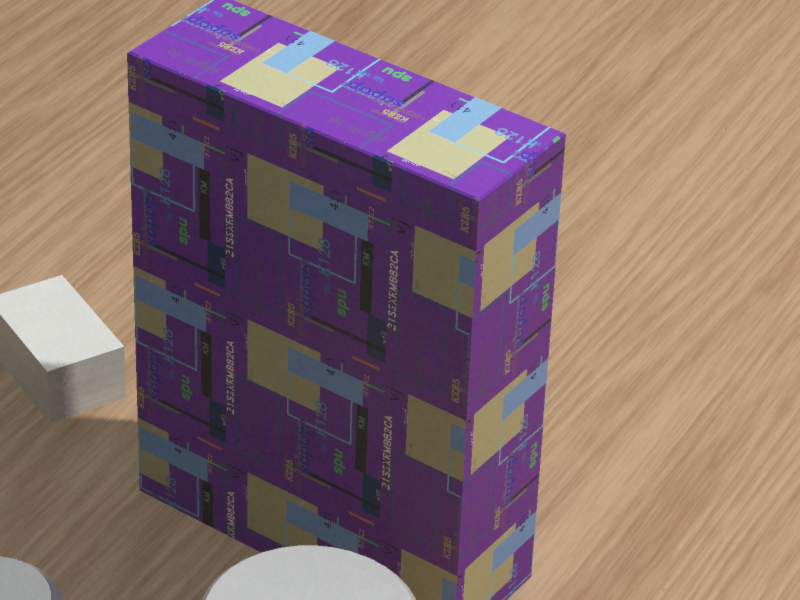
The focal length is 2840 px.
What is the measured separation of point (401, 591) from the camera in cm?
96.1

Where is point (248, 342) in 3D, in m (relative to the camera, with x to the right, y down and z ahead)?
(-0.061, 0.017, 1.136)

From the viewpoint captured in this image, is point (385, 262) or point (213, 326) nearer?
point (385, 262)

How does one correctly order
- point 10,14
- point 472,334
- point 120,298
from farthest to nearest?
1. point 10,14
2. point 120,298
3. point 472,334

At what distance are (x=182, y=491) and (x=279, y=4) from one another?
436mm

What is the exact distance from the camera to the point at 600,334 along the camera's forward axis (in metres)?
1.329

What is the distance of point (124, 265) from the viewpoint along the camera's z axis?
53.64 inches

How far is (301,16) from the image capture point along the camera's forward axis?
1.558 metres

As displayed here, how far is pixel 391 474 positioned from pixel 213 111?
16.1cm

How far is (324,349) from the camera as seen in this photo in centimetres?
111.0

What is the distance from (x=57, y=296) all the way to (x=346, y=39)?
312 mm

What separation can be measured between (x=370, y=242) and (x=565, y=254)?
329 millimetres

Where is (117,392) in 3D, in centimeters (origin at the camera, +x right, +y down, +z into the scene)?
(-12.7, 4.1, 127.5)

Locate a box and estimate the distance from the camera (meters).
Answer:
(340,301), 1.091 meters

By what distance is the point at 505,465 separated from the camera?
44.31 inches

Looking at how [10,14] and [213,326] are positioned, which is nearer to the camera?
[213,326]

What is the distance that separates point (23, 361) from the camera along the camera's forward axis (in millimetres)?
1270

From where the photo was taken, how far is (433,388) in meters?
1.083
